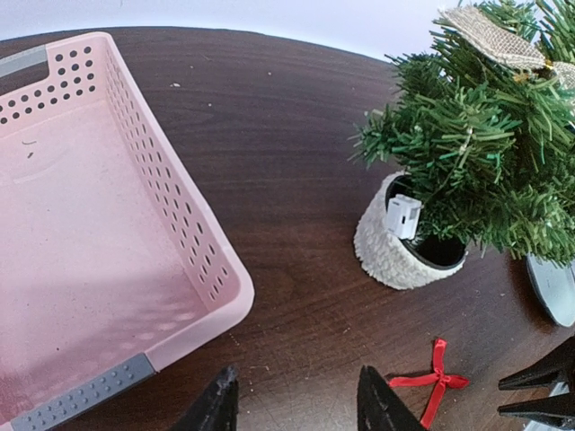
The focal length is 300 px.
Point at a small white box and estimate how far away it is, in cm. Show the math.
Location: (402, 215)
Edge pixels: (397, 237), (406, 196)
Apparent span = √((406 − 397)² + (237 − 196)²) = 42 px
Actual span ≈ 2.8 cm
Depth = focal length × actual span / apparent span = 300 × 2.8 / 42 = 20.0 cm
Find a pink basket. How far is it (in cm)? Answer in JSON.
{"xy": [81, 251], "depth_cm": 19.6}
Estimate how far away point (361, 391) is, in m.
0.08
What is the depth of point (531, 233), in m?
0.13
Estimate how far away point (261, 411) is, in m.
0.19
